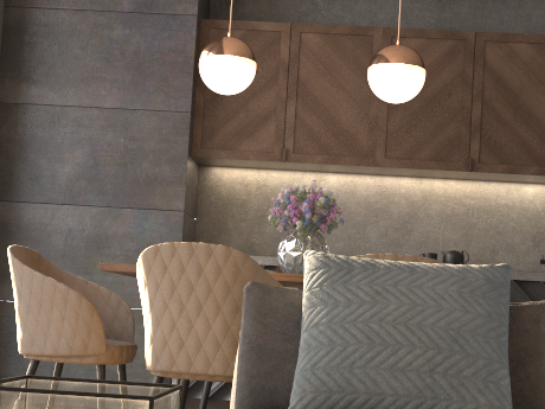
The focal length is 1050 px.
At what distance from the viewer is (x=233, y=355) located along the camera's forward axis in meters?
3.46

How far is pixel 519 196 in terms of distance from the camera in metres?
6.66

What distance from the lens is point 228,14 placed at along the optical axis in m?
6.91

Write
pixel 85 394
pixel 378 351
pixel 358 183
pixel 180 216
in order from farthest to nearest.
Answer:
1. pixel 358 183
2. pixel 180 216
3. pixel 378 351
4. pixel 85 394

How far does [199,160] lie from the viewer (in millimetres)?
6600

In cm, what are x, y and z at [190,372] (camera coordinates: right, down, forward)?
(-28, 56, 348)

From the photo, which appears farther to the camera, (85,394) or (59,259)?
(59,259)

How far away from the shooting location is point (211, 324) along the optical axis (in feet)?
11.3

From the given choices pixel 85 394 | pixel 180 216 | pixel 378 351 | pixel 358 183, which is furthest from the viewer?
pixel 358 183

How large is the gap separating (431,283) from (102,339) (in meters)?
1.88

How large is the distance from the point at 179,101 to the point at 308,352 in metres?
4.12

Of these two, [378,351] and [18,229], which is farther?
[18,229]

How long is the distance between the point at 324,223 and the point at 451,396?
2043 mm

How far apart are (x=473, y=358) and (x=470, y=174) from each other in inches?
166

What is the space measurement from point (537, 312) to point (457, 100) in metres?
3.96

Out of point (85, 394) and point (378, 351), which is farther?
point (378, 351)

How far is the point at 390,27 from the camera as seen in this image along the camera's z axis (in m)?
6.48

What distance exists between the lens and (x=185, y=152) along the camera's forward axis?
633 centimetres

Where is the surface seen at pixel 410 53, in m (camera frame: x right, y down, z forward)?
(0.56, -0.61, 4.24)

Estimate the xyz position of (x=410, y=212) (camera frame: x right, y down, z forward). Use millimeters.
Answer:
(884, 55, 6692)

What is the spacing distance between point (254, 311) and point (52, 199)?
3.96 m

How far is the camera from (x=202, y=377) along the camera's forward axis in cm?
348

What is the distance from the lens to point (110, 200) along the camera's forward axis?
6331 millimetres
